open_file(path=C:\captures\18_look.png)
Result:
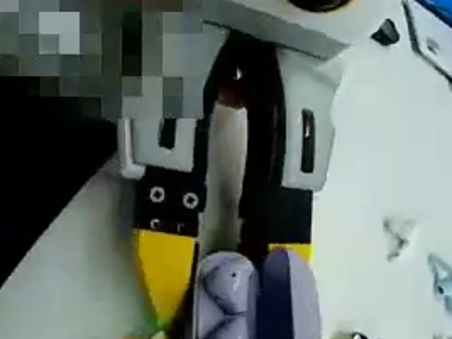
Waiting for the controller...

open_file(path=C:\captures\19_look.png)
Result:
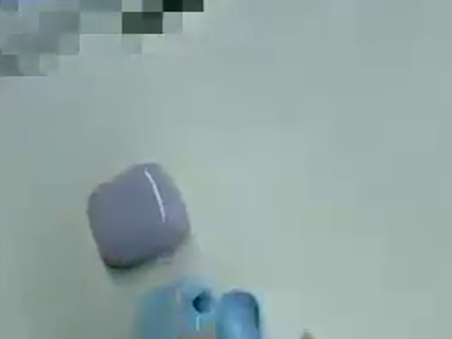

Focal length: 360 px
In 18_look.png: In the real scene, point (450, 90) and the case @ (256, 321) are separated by 0.490 meters, point to point.
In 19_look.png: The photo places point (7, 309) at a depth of 0.163 meters.
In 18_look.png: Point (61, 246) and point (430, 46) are 0.568 meters apart.
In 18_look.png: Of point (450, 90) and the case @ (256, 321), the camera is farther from point (450, 90).
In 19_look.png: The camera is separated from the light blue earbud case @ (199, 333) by 0.121 meters.
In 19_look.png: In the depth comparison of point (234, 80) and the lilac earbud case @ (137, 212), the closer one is the lilac earbud case @ (137, 212).
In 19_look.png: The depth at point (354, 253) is 0.157 meters.
